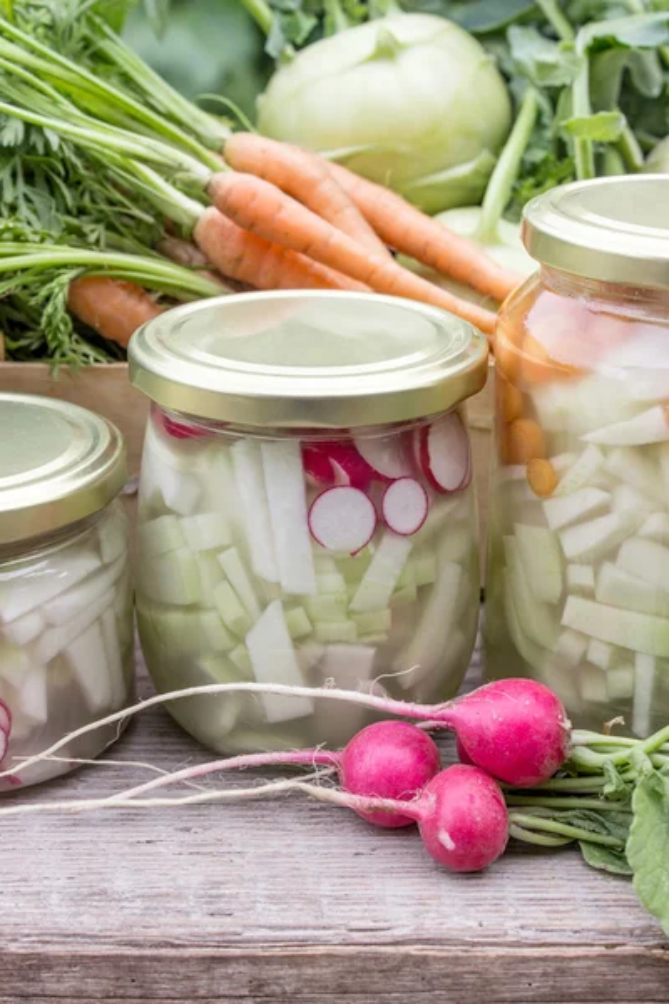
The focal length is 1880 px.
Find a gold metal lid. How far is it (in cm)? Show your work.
Location: (306, 360)
Opposite edges: (129, 357), (484, 360)
Size in the image = √((484 − 129)² + (360 − 357)²) = 355 px
True size ≈ 8.4 cm
Distance = focal length × true size ÷ size in the image = 1880 × 8.4 ÷ 355 = 44.5 cm
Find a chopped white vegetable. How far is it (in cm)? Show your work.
Location: (255, 509)
Opposite edges: (243, 440), (268, 581)
Size in the image = √((268 − 243)² + (581 − 440)²) = 143 px
True size ≈ 3.4 cm
Distance = focal length × true size ÷ size in the image = 1880 × 3.4 ÷ 143 = 44.7 cm
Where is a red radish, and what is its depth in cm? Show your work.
Location: (510, 730)
Opposite edges: (444, 705), (569, 750)
Size in the image = √((569 − 444)² + (750 − 705)²) = 133 px
True size ≈ 3.1 cm
Distance = focal length × true size ÷ size in the image = 1880 × 3.1 ÷ 133 = 43.8 cm
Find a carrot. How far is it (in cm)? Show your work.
Location: (325, 241)
Opposite edges: (211, 181), (492, 328)
Size in the image = √((492 − 211)² + (328 − 181)²) = 317 px
True size ≈ 9.5 cm
Distance = focal length × true size ÷ size in the image = 1880 × 9.5 ÷ 317 = 56.3 cm
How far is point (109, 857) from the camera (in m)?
0.447
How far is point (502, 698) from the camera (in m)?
0.438
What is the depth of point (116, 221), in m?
0.589
